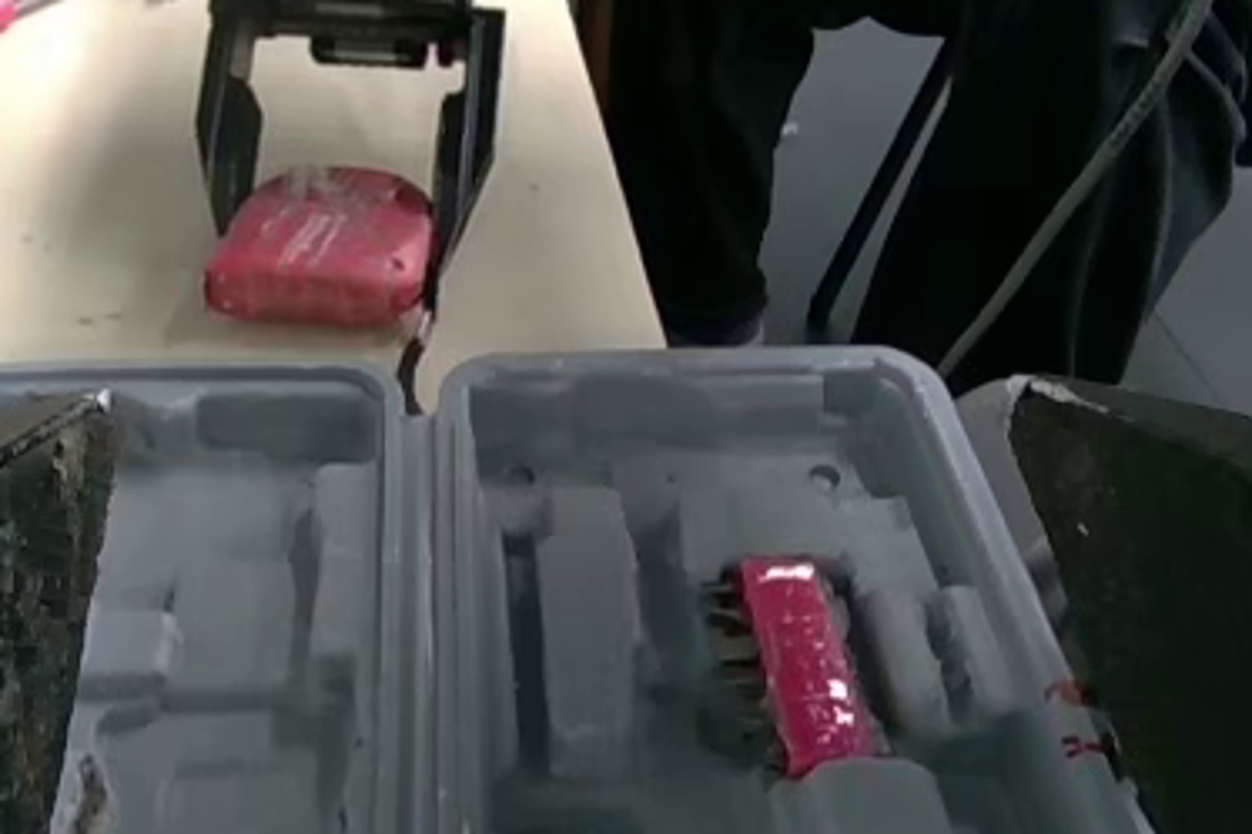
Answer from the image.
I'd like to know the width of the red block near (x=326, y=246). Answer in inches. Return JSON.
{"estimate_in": 2.2}
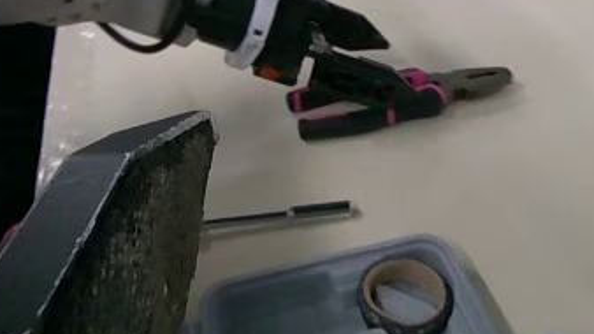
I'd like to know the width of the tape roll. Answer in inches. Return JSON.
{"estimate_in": 1.7}
